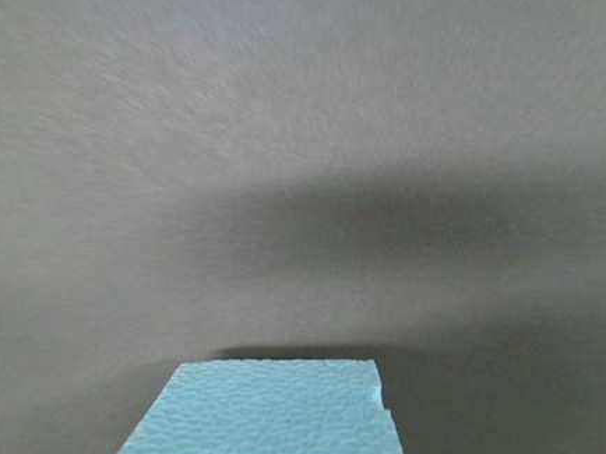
(1) What is the true 3D distance from point (196, 112) to the blue block at (263, 442)? No need to be exact.
Solution: 4 inches
(2) How far apart are point (467, 259) and point (102, 253) in real space, point to point? No need to be exact.
Solution: 4 inches
(3) So how far away from us is the blue block at (263, 442) in this picture? No need to be exact.
Solution: 4 inches
(4) Length of the straight line joining point (190, 340) and point (504, 263)? No need to be exact.
Solution: 4 inches
(5) Depth to point (504, 263), please. No need to be exact.
Solution: 7 inches
